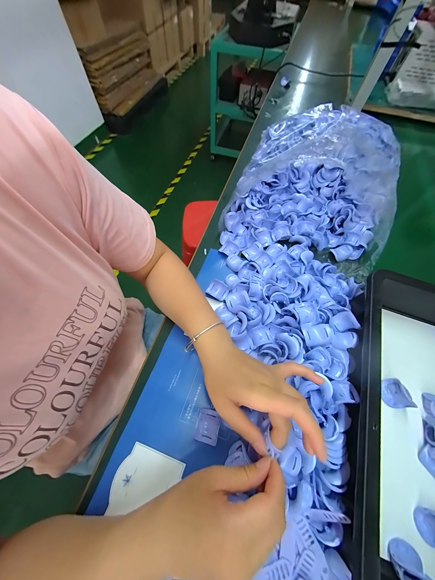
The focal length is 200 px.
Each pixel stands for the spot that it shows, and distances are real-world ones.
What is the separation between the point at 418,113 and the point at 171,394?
114.9cm

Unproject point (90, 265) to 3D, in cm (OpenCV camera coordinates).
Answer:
(-14.0, -2.7, 21.6)

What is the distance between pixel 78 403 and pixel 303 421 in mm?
237

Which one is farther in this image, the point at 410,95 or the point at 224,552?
the point at 410,95

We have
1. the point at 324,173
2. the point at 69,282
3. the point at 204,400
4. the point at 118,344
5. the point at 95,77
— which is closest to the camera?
the point at 69,282

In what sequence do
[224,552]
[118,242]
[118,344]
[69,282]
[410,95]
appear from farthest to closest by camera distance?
[410,95]
[118,344]
[118,242]
[69,282]
[224,552]

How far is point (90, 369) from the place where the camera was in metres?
0.230

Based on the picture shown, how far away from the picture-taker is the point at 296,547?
8.47 inches

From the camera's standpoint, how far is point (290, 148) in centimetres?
44.8

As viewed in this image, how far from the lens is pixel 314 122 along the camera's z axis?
0.436m

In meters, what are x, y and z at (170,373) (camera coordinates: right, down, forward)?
(-0.073, 0.127, 0.302)

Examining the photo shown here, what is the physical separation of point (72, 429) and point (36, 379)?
0.665 ft

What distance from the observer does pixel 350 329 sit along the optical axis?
11.64 inches

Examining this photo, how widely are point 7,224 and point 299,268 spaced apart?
1.263 ft

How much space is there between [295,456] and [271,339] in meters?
0.144

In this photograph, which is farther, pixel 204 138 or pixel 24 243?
pixel 204 138

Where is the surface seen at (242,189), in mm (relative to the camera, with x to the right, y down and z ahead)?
(57, -228, 444)

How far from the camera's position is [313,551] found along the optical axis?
21.0 cm

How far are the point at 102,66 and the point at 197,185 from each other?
3.929 ft

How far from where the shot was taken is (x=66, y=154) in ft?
0.577

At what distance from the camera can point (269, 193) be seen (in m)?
0.440

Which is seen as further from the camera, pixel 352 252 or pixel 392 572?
pixel 352 252

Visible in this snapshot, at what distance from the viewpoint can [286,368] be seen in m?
0.235
